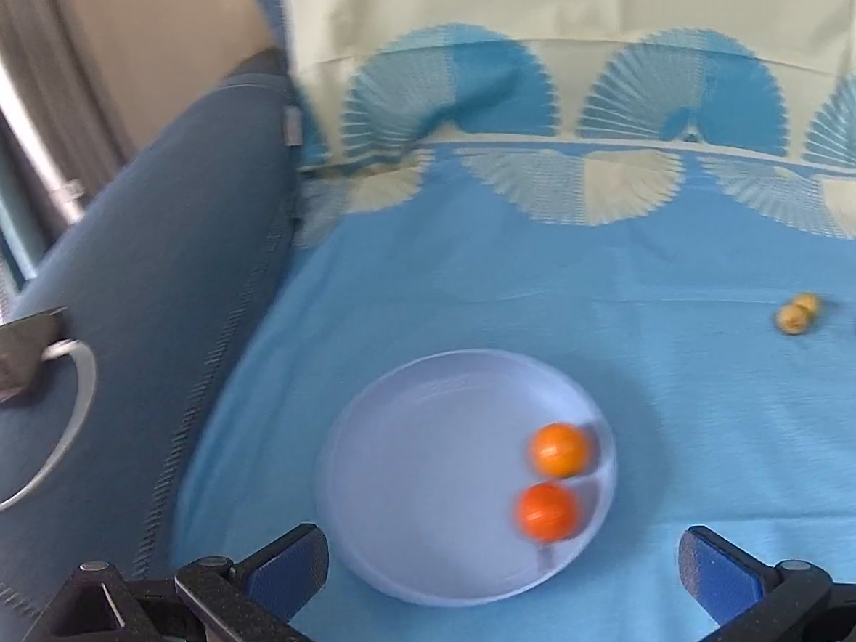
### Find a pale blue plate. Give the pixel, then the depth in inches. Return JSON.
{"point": [406, 495], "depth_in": 14.0}

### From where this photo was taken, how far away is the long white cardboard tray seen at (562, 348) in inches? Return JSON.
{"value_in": null}

